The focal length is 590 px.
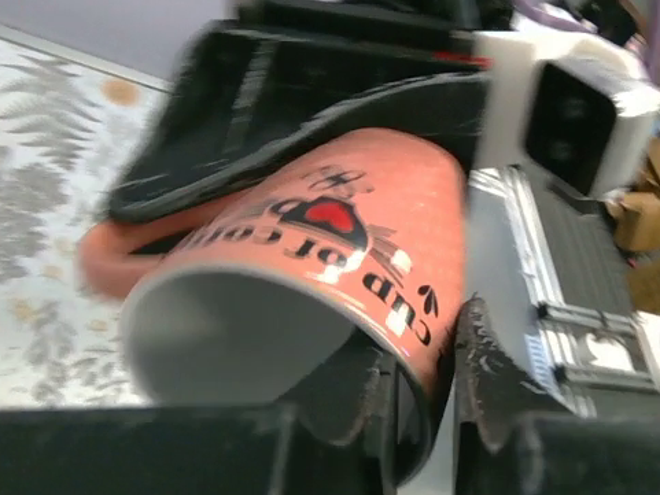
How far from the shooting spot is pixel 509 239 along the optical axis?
1015mm

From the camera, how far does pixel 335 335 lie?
0.15 m

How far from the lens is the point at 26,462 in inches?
1.42

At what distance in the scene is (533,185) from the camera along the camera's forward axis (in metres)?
1.14

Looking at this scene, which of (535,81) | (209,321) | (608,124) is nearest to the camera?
(209,321)

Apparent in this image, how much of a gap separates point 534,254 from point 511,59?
0.88 m

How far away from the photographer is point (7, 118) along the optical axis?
2.192 ft

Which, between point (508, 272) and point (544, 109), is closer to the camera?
point (544, 109)

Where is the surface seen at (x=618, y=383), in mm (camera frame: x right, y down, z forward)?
(491, 234, 946)

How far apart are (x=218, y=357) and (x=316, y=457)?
106 mm

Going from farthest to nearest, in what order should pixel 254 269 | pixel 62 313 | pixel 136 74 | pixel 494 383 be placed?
pixel 136 74
pixel 62 313
pixel 254 269
pixel 494 383

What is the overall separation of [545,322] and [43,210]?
2.395 feet

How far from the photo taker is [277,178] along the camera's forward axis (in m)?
0.14

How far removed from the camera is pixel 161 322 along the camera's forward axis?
0.434 ft

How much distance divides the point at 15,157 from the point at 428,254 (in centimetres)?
62.9

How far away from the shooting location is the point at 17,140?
661mm

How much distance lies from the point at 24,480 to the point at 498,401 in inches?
2.31

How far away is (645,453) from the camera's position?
0.100ft

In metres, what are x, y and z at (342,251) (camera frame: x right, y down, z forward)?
(0.003, 0.001, 0.113)

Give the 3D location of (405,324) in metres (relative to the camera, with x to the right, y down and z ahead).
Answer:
(0.014, 0.014, 0.109)

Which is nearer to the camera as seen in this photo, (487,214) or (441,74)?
(441,74)

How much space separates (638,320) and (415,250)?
114.4cm

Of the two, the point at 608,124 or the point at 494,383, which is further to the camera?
the point at 608,124
